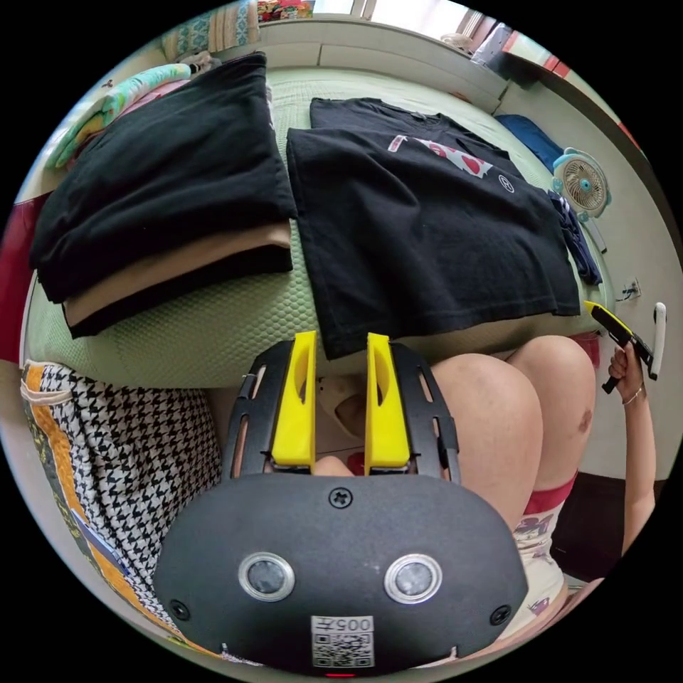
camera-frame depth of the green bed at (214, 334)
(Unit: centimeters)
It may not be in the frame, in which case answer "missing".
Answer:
Approximately 18.8 centimeters.
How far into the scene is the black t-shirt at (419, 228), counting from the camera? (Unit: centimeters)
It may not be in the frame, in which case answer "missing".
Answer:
Approximately 20.5 centimeters.
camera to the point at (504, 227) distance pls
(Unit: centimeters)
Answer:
Approximately 23.3 centimeters.
